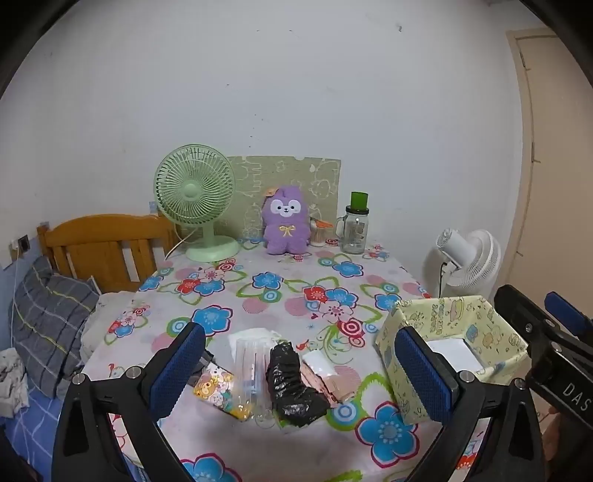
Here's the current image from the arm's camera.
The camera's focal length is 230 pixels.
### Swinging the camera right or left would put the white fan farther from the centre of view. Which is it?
left

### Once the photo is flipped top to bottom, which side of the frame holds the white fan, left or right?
right

